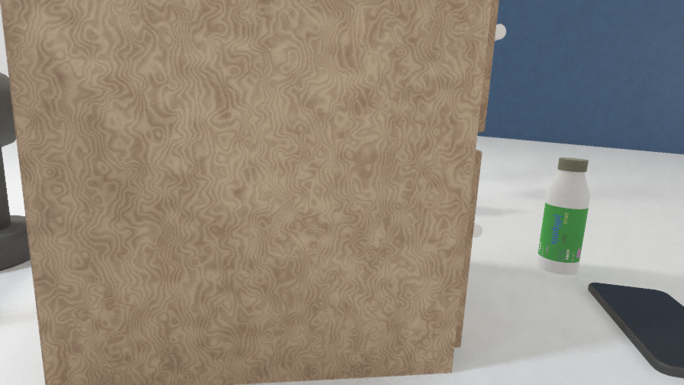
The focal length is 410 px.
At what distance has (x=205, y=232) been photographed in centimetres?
24.4

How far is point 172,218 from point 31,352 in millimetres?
165

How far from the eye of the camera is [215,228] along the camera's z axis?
0.801ft

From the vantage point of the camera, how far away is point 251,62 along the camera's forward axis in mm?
228

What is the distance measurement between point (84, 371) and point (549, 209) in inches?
18.53

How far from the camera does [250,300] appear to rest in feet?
0.842

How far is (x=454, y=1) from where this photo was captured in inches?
9.30

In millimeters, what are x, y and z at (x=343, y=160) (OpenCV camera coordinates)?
(1, -19, 246)

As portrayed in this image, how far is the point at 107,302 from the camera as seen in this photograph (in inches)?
9.62

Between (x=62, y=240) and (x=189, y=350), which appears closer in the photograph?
(x=62, y=240)

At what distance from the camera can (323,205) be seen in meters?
0.250

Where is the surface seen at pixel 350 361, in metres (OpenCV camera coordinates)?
(0.005, 0.114, 0.275)

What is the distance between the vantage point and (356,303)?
26.7cm

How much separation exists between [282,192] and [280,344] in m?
0.101

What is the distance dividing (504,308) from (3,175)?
0.545 m

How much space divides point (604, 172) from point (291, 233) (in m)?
1.504

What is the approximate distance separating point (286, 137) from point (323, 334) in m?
0.130

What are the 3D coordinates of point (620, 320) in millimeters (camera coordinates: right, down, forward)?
(245, 112, 360)

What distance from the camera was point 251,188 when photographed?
0.795ft
